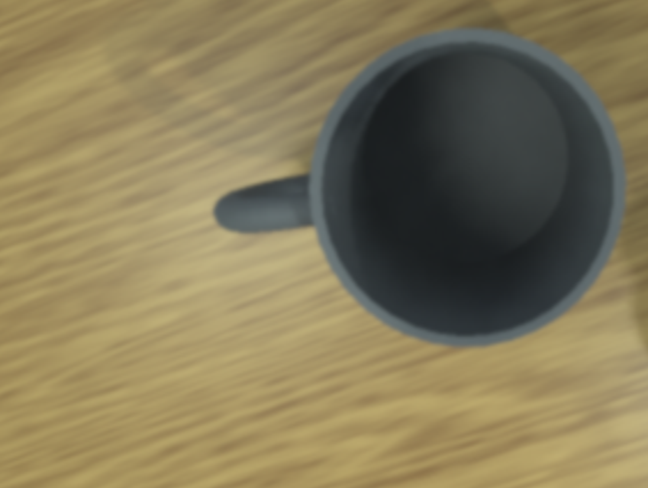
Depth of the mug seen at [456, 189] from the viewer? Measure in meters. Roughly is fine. Approximately 0.31 meters
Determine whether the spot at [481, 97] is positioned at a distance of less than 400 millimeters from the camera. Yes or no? Yes
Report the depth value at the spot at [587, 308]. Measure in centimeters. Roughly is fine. Approximately 31 centimeters
